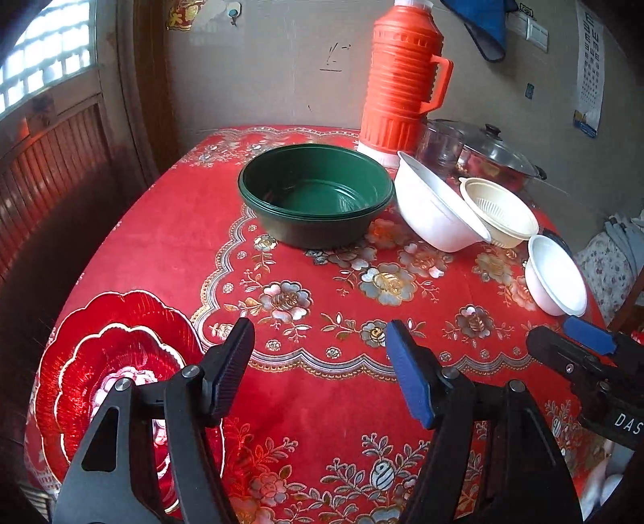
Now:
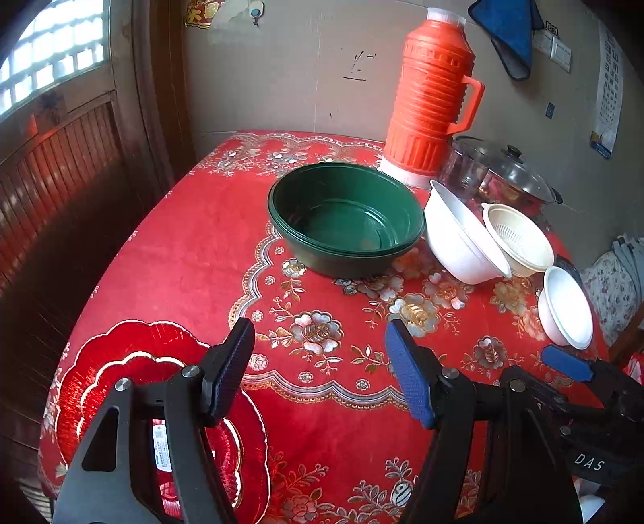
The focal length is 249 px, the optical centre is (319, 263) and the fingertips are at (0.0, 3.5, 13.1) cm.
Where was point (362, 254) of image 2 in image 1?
[329, 217]
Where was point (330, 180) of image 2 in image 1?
[303, 162]
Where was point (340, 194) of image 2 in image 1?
[314, 174]
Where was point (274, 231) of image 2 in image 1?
[248, 211]
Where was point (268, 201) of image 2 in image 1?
[238, 180]
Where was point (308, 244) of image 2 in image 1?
[276, 213]
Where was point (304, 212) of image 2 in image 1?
[278, 192]
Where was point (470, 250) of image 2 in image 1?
[444, 215]
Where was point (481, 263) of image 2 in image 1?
[457, 229]
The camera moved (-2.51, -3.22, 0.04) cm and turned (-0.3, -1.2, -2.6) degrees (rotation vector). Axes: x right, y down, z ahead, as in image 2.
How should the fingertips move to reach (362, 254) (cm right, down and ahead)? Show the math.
Match in image 1: (329, 217)
Lens distortion: small
Without the rotation = (329, 217) rotated by (0.3, 1.2, 2.6) degrees = (336, 216)
Disparity in y = 216 − 254 = -38 px
Pixels from centre = 216 − 263 = -47 px
Depth = (focal length × move down − pixels from centre × move ahead) / disparity = (249 × (-3.22) − (-47) × 0.04) / (-38) = (-801.78 − (-1.88)) / (-38) = -799.9 / (-38) = 21.1 cm
Right of the camera = (x − centre x) × depth / focal length = (362 − 319) × 21.1 / 249 = 3.6 cm
Down from the camera = (y − centre y) × depth / focal length = (254 − 263) × 21.1 / 249 = -0.8 cm
From the fingertips = (right, down, depth) − fingertips = (3.6, -0.8, 21.1) − (0.0, 3.5, 13.1) = (3.6, -4.3, 8.0) cm
Would the fingertips close on that exact spot? no
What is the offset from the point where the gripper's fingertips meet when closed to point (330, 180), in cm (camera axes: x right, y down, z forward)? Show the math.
Match in image 1: (303, 162)
Lens distortion: too large to triangulate
Estimated depth ≈ 33.0 cm
Right of the camera ≈ 1.5 cm
Down from the camera ≈ -11.5 cm
From the fingertips = (right, down, depth) − fingertips = (1.5, -11.5, 33.0) − (0.0, 3.5, 13.1) = (1.5, -15.0, 19.9) cm
Would the fingertips close on that exact spot? no
